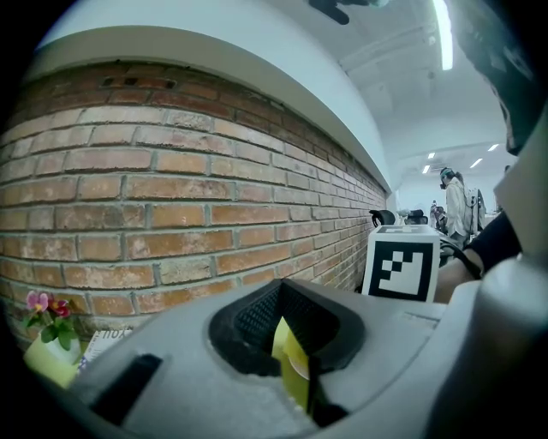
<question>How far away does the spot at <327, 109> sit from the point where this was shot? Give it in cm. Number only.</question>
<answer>39.5</answer>
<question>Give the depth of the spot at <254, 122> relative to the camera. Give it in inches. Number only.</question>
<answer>13.8</answer>
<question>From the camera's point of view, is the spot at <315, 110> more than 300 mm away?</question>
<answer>Yep.</answer>
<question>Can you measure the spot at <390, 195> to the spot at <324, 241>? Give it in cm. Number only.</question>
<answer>248.8</answer>
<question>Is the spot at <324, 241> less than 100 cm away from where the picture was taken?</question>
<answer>Yep.</answer>
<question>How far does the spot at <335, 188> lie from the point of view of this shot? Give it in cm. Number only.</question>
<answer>64.0</answer>
